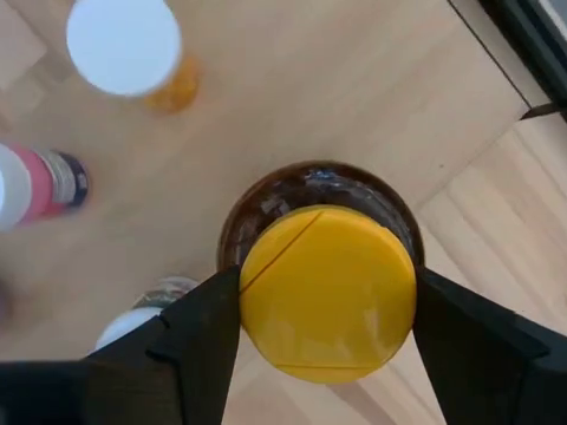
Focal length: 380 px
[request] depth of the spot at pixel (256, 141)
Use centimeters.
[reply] It's about 22.9 centimeters away.
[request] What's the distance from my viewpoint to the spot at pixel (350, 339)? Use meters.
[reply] Approximately 0.098 meters.
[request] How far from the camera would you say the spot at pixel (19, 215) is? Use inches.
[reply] The camera is 6.5 inches from the spot at pixel (19, 215).
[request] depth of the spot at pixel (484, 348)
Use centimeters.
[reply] Roughly 6.9 centimeters.
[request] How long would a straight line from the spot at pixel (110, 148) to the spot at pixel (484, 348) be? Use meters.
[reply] About 0.218 meters, straight-line.
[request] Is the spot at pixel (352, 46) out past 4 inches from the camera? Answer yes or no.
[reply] Yes
